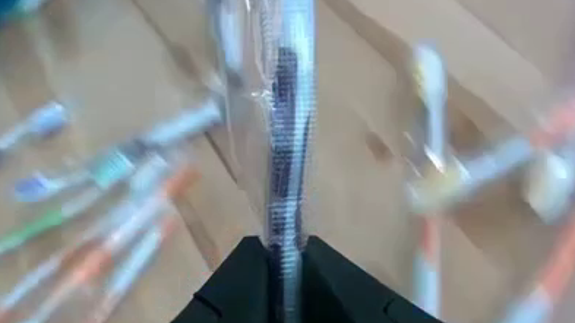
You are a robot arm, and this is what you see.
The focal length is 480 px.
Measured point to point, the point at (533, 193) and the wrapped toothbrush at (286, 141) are 196 mm apart.
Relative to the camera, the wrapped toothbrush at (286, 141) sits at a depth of 90 mm.
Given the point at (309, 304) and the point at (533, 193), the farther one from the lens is the point at (533, 193).
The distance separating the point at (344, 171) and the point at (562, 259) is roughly 117 mm.
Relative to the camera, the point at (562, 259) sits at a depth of 237 mm.
